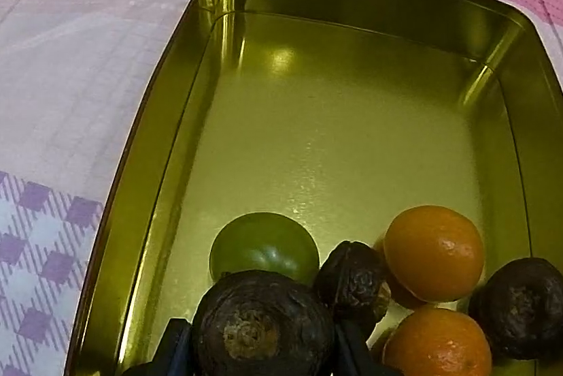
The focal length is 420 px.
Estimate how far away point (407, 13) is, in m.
0.21
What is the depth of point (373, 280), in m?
0.13
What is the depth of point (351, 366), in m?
0.09
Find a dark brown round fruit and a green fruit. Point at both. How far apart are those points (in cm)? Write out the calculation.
Dark brown round fruit: pixel (524, 306), depth ≈ 13.7 cm
Green fruit: pixel (256, 242), depth ≈ 13.6 cm
Offset in the image plane ≈ 10.6 cm
Depth offset = 13.7 - 13.6 = 0.1 cm
Distance = sqrt(offset in the image plane^2 + depth offset^2) = sqrt(10.6^2 + 0.1^2) = 10.6 cm
